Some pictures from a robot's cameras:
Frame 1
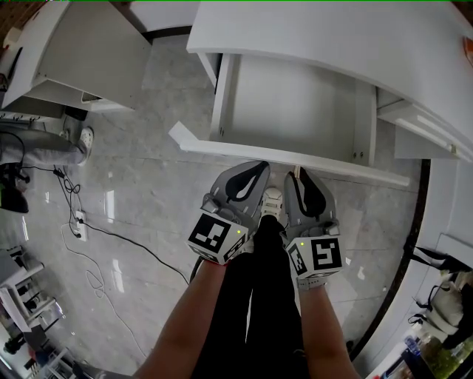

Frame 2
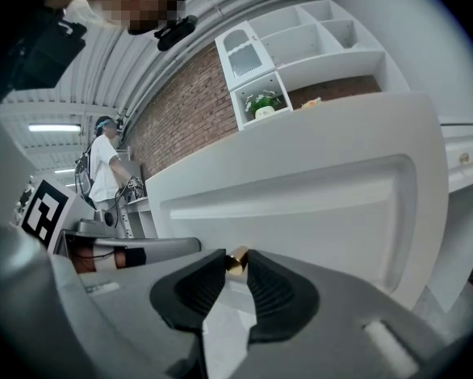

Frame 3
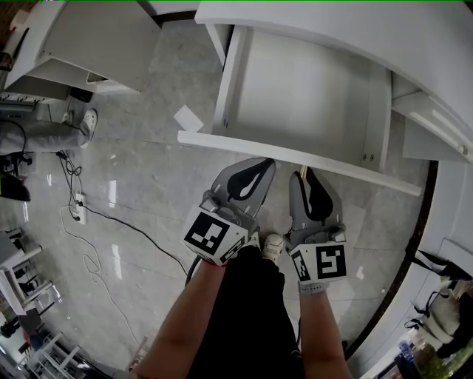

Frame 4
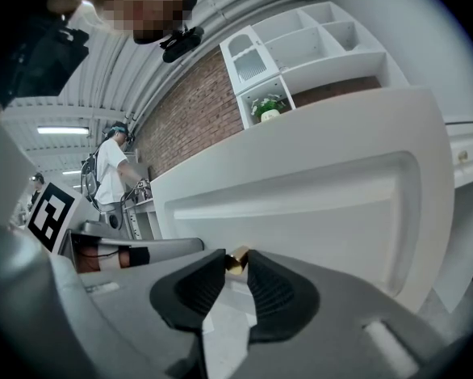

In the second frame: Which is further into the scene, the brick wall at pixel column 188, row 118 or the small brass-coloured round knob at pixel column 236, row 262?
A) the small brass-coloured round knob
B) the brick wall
B)
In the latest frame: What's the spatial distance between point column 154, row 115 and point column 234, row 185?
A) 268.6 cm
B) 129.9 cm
A)
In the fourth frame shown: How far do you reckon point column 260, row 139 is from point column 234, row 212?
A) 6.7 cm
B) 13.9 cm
A)
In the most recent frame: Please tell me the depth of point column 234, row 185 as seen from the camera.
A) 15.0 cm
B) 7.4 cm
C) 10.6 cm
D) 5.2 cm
C)
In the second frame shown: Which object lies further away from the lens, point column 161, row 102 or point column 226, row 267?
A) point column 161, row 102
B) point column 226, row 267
A)
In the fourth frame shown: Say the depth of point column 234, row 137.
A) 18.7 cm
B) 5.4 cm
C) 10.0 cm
C)
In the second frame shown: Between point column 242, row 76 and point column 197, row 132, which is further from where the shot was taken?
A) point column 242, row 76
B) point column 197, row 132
B)
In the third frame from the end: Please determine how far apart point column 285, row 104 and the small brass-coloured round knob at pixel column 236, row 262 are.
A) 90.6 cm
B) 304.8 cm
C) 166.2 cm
A)
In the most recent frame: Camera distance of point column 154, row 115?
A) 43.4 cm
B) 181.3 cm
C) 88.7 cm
B)
